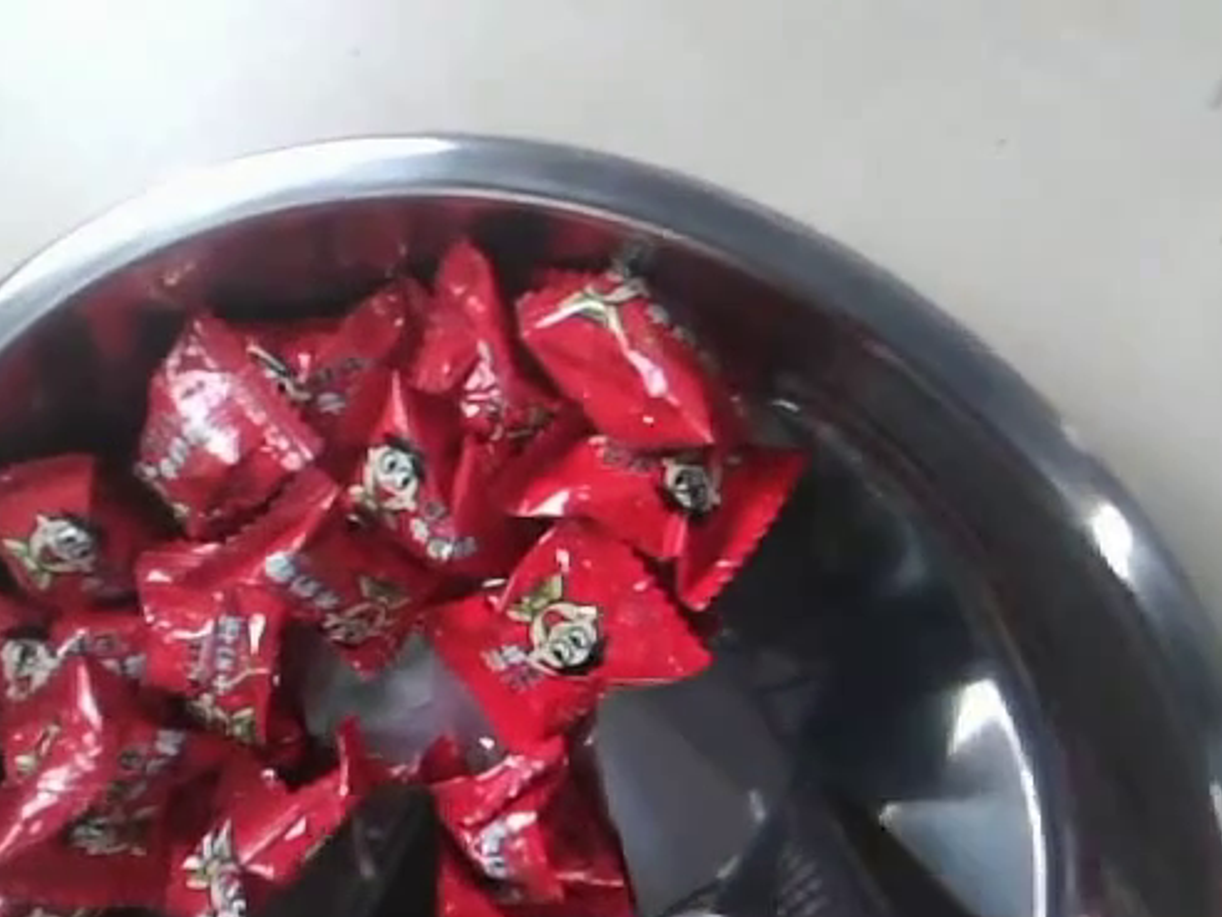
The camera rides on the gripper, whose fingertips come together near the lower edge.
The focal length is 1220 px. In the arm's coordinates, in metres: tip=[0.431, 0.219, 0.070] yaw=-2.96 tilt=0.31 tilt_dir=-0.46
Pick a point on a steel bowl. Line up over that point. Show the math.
Steel bowl: at (1034, 719)
Spot straight below the gripper: (737, 648)
Offset right in the image ≈ 0.047 m
Offset up in the image ≈ -0.008 m
Image right, in the arm's axes = (cos(yaw), sin(yaw)) = (cos(-2.96), sin(-2.96)) = (-0.984, -0.181)
Image up, in the arm's axes = (-sin(yaw), cos(yaw)) = (0.181, -0.984)
Move = offset right * image right + offset up * image up = 0.047 * (-0.984, -0.181) + (-0.008) * (0.181, -0.984) = (-0.048, -0.001) m
Goal = tip + move = (0.431, 0.219) + (-0.048, -0.001) = (0.383, 0.218) m
Length of the move = sqrt((-0.048)^2 + (-0.001)^2) = 0.048 m
Lined up before moving (within 0.02 m)? 0.048 >= 0.02, so no
